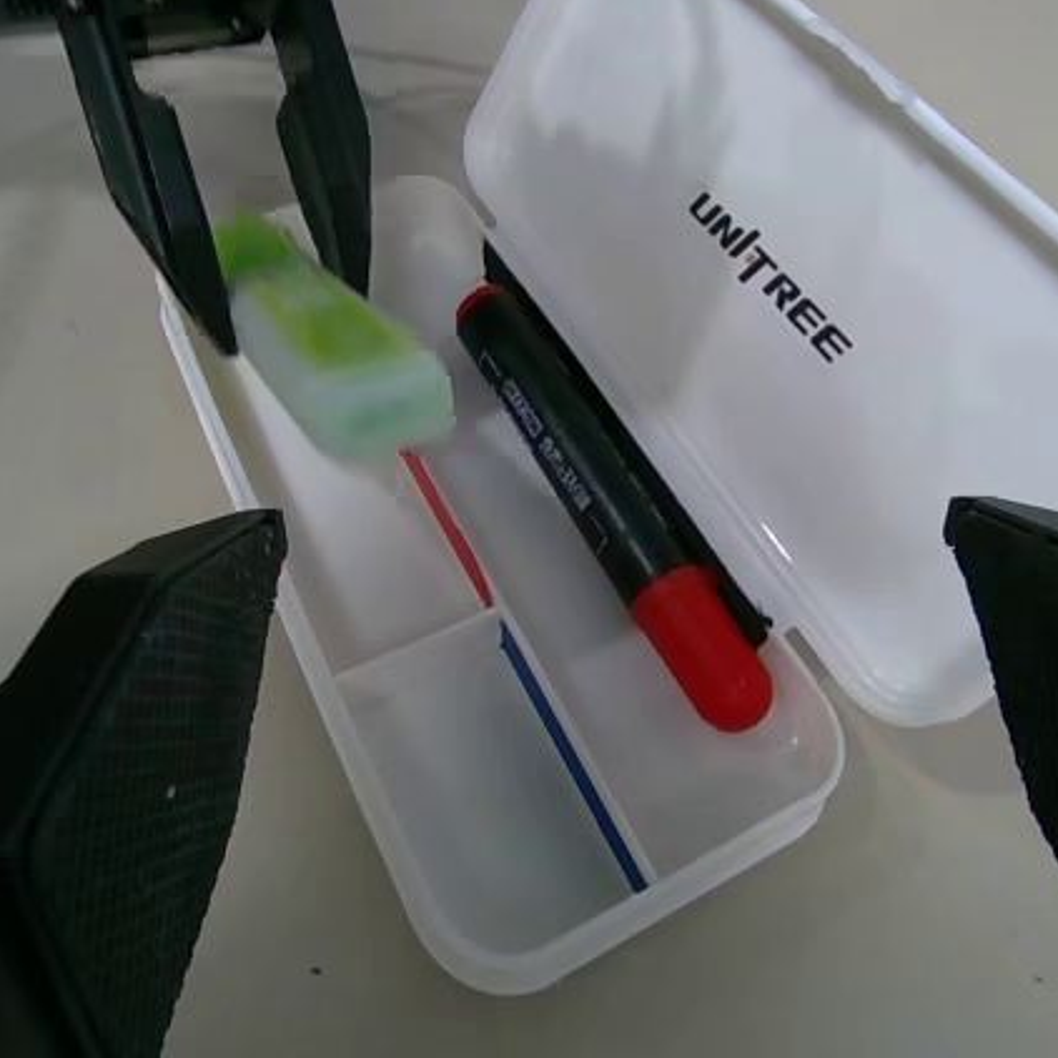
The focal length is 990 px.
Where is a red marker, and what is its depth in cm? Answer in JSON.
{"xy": [670, 595], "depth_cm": 20.0}
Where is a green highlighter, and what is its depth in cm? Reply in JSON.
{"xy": [347, 369], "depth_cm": 17.6}
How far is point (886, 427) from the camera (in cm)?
19.6
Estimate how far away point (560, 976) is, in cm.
17.1
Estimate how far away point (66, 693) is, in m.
0.064
